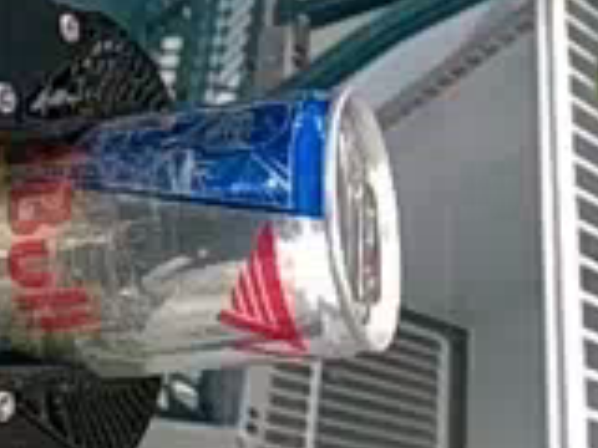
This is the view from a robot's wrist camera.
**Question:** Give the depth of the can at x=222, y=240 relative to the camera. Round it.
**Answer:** 15 cm

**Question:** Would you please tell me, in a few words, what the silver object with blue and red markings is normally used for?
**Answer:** Holding a drink

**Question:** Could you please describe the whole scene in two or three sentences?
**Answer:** A silver drink can with blue panels and red markings lies sideways across the view, with dark ridged gripper parts at the left edge. Behind it are grey surfaces, pale slotted panels and some blurry teal shapes.

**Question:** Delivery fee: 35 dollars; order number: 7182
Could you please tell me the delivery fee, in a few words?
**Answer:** 35 dollars

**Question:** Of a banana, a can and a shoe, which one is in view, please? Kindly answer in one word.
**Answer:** Can

